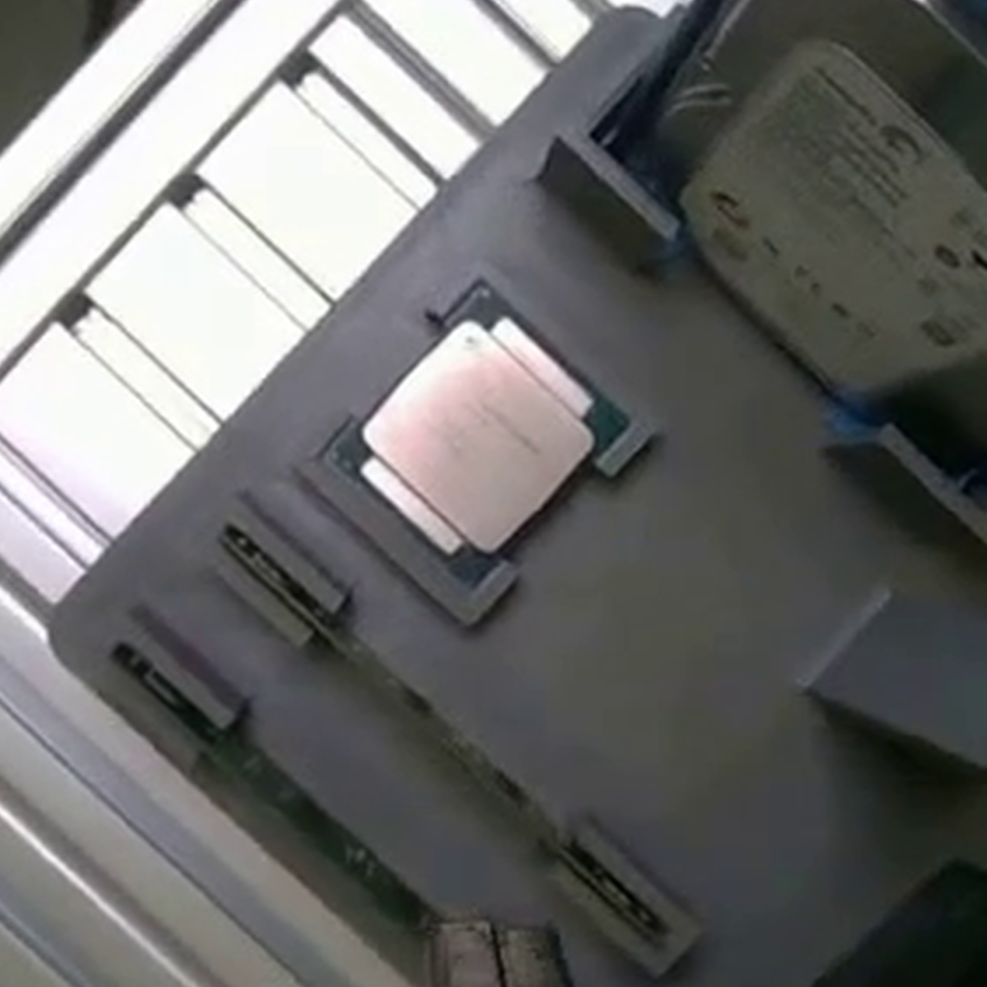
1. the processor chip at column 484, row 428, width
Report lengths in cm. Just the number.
4.9
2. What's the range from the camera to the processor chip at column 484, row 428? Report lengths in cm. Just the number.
31.4
